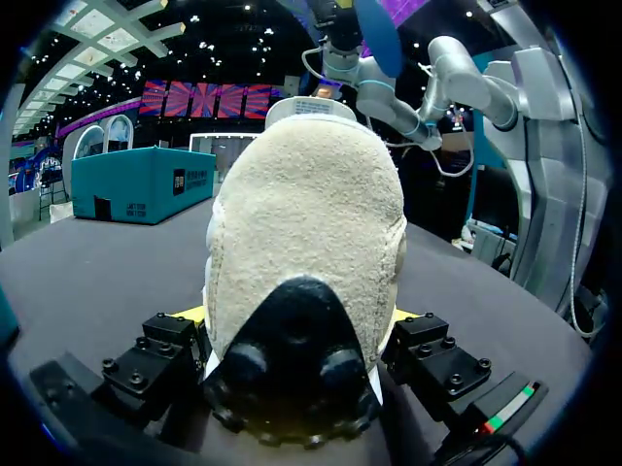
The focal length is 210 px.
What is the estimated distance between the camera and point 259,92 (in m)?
4.832

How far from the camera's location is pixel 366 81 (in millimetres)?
387

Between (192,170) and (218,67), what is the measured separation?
6327 millimetres

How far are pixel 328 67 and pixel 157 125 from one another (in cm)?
629.6

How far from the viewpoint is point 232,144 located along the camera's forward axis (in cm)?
513.3

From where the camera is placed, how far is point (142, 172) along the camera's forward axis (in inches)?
10.48

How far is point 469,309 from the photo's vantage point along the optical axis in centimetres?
15.4

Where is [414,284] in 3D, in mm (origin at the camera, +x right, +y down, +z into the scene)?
(127, 60, 207)

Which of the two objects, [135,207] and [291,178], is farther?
[135,207]

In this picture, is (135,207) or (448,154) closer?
(135,207)

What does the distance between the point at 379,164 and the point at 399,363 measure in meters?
0.077

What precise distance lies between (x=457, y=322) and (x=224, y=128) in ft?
19.988

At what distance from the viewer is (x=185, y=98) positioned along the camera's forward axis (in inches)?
165.63

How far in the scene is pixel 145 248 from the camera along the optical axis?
215 millimetres

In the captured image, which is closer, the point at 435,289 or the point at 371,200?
the point at 371,200

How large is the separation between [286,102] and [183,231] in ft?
0.847

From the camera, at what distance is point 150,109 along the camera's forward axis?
3.899 meters

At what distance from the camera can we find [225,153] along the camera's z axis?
16.980ft

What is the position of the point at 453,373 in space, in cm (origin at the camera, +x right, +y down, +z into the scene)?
(4.6, 4.3, 3.9)

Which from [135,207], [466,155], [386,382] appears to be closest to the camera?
[386,382]

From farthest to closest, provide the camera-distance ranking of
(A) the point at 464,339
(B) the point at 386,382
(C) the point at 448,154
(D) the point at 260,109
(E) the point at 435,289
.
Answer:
(D) the point at 260,109 → (C) the point at 448,154 → (E) the point at 435,289 → (A) the point at 464,339 → (B) the point at 386,382

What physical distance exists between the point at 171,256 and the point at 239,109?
6.037m

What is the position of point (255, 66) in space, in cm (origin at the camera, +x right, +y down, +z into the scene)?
(-142.6, -482.7, 441.0)
